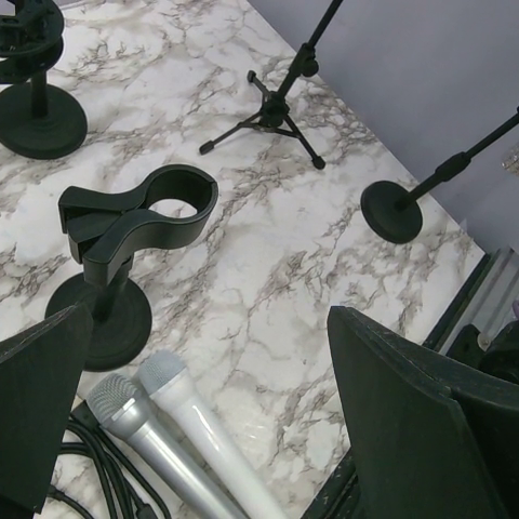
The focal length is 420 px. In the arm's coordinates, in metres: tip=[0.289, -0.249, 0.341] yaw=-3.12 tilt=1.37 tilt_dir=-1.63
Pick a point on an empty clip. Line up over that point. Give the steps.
Empty clip: pixel (146, 211)
Spot straight below the gripper: (117, 419)
Offset right in the picture ≈ -0.017 m, ignoring height (the point only appears right of the landing spot because of the viewpoint)
Offset up in the picture ≈ 0.093 m
Picture right, in the arm's axes = (cos(yaw), sin(yaw)) = (cos(-3.12), sin(-3.12)) = (-1.000, -0.022)
Picture up, in the arm's axes = (-sin(yaw), cos(yaw)) = (0.022, -1.000)
Move = offset right · picture right + offset up · picture up = -0.017 · (-1.000, -0.022) + 0.093 · (0.022, -1.000) = (0.019, -0.093) m
Goal = tip + move = (0.289, -0.249) + (0.019, -0.093) = (0.308, -0.342) m
Distance to move = √(0.019² + (-0.093)²) = 0.095 m
Lined up to begin with (within 0.02 m)? 0.095 ≥ 0.02, so no
